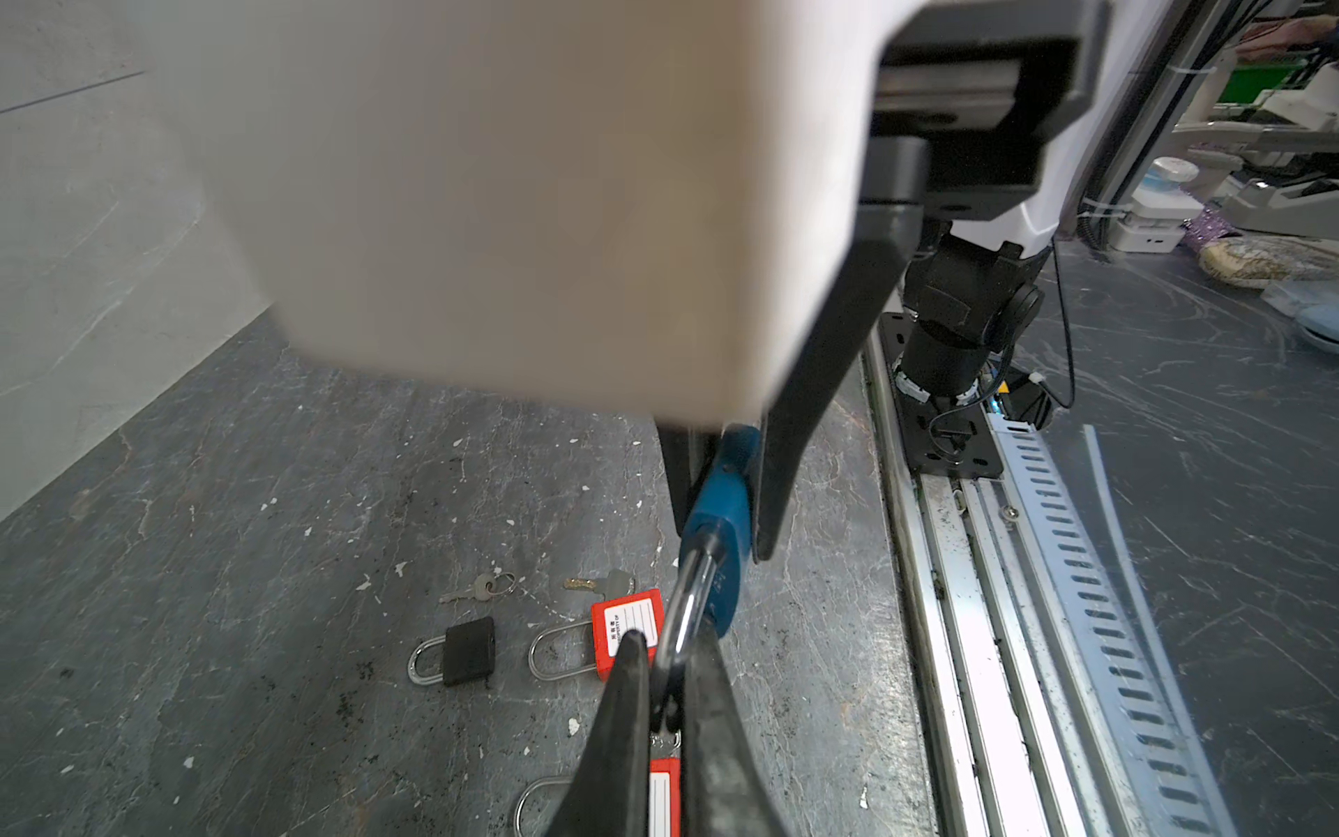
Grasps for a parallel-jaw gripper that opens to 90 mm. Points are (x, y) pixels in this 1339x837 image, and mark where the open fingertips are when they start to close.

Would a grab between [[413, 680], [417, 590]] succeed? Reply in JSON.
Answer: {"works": false, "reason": "slips"}

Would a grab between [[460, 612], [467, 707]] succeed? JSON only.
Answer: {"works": true}

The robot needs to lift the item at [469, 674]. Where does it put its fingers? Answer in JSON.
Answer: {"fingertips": [[451, 708], [457, 614]]}

